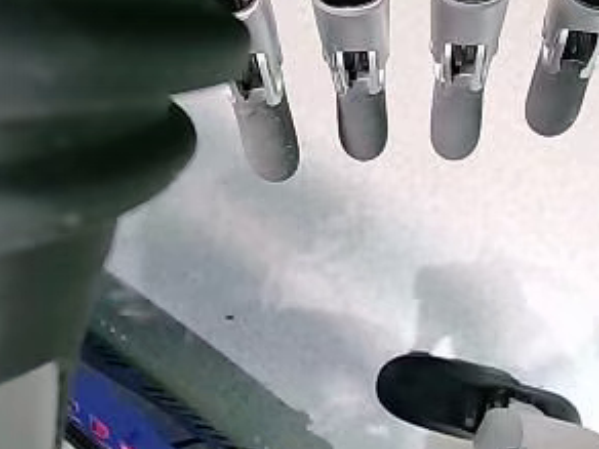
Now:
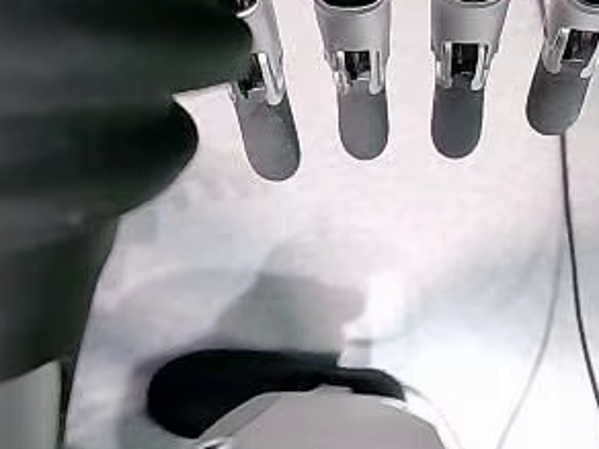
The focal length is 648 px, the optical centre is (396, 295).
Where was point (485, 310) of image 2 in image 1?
out of view
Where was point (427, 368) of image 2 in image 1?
[594, 389]
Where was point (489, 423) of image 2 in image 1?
out of view
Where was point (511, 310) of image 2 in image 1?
out of view
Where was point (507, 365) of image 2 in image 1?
out of view
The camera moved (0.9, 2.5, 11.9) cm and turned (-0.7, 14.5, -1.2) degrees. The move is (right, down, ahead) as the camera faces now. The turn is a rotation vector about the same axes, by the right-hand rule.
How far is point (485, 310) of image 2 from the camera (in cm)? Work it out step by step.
Same point in image 1: out of view, so can't triangulate
Estimated depth ~ 57.8 cm
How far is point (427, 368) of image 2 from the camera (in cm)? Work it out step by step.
Same point in image 1: (594, 389)
Lens distortion: small
Corrected for the turn = (594, 389) rotated by (0.7, -14.5, 1.2) degrees = (422, 379)
Shift in y = 379 - 368 = 11 px
Pixels from centre = 379 - 295 = 84 px
Depth = (focal length * move down - pixels from centre * move ahead) / shift = (648 * 2.5 - 84 * 11.9) / 11 = (1620 - 999.6) / 11 = 620.4 / 11 = 56.4 cm
